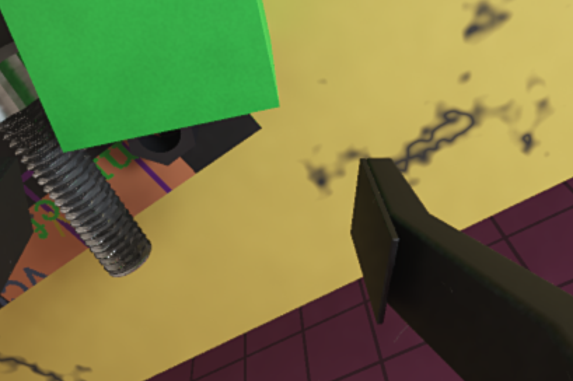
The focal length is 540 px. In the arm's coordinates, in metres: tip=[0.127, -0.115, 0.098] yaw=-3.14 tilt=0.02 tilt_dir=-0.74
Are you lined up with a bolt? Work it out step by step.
Bolt: pixel (41, 153)
Going straight down, the gripper lands at: (205, 101)
Offset right in the image ≈ -0.041 m
Offset up in the image ≈ -0.003 m
Image right, in the arm's axes = (cos(yaw), sin(yaw)) = (cos(-3.14), sin(-3.14)) = (-1.000, -0.002)
Image up, in the arm's axes = (-sin(yaw), cos(yaw)) = (0.002, -1.000)
Move = offset right × image right + offset up × image up = -0.041 × (-1.000, -0.002) + (-0.003) × (0.002, -1.000) = (0.041, 0.003) m
Goal = tip + move = (0.127, -0.115) + (0.041, 0.003) = (0.168, -0.112) m
Distance to move = √(0.041² + 0.003²) = 0.041 m
Lined up (within 0.02 m)? 0.041 ≥ 0.02, so no
